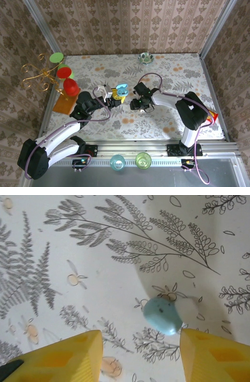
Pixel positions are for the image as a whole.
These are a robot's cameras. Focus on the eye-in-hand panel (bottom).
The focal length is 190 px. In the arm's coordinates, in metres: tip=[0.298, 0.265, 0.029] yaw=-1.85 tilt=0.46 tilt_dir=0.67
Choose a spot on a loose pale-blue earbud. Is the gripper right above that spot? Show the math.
Loose pale-blue earbud: at (162, 315)
Going straight down, the gripper lands at: (149, 327)
Gap right in the image ~ 0.008 m
Gap up in the image ~ 0.009 m
Image right, in the arm's axes = (cos(yaw), sin(yaw)) = (cos(-1.85), sin(-1.85)) = (-0.276, -0.961)
Image up, in the arm's axes = (-sin(yaw), cos(yaw)) = (0.961, -0.276)
Move = gap right * image right + gap up * image up = 0.008 * (-0.276, -0.961) + 0.009 * (0.961, -0.276) = (0.006, -0.010) m
New position = tip + move = (0.298, 0.265) + (0.006, -0.010) = (0.304, 0.255) m
Distance to move = sqrt(0.006**2 + (-0.010)**2) = 0.012 m
Lined up (within 0.02 m)? 0.012 < 0.02, so yes
